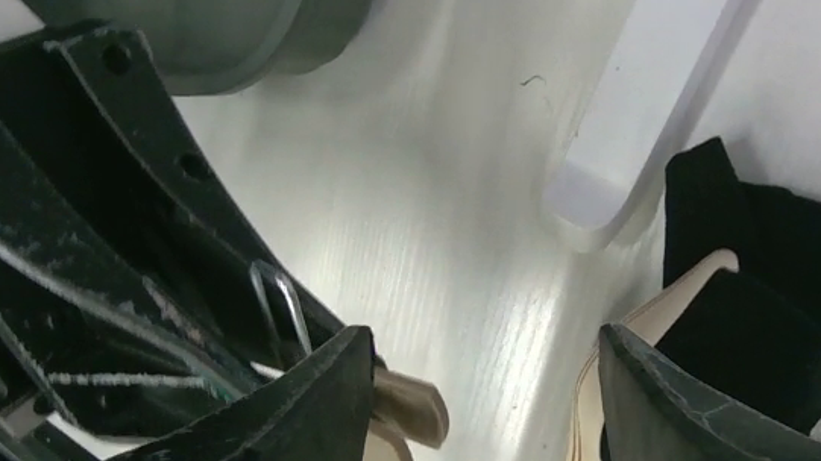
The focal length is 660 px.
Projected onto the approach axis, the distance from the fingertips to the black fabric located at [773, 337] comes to 0.021 metres.
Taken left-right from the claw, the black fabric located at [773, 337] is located 0.083 metres right.
